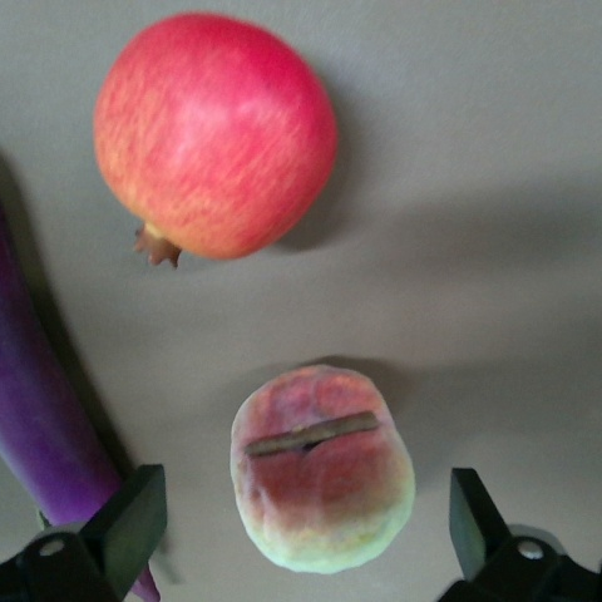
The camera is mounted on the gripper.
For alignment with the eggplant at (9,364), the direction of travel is left.
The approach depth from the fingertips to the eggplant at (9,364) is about 0.048 meters.
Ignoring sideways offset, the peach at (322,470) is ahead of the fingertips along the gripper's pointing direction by 0.006 meters.
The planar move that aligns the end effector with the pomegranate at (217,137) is 0.024 meters to the left and 0.108 meters up.
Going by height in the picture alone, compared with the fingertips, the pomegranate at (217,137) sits higher.
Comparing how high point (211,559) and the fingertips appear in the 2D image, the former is lower.
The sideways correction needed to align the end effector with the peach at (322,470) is 0.003 meters to the right.
